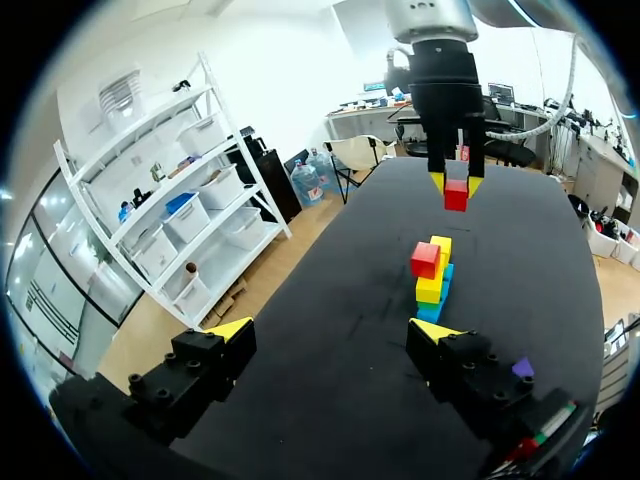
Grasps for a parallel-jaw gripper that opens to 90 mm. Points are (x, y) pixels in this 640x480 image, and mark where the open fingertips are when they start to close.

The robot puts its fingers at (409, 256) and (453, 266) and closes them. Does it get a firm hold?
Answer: Yes

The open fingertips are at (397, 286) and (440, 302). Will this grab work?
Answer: No

